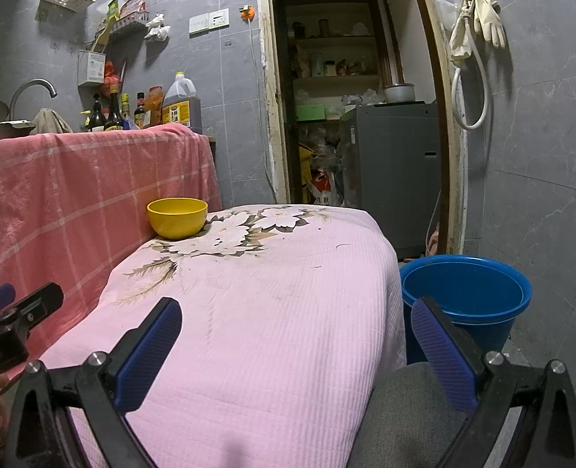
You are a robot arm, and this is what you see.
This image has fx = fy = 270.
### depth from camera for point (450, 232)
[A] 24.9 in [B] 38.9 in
B

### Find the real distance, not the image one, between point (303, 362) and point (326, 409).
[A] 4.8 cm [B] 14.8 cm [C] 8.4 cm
A

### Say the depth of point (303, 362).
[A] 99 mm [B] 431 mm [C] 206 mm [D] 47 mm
C

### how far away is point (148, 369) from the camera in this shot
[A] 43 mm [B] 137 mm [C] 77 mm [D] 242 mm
C

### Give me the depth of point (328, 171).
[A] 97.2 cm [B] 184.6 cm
B

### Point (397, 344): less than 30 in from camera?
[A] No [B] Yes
B

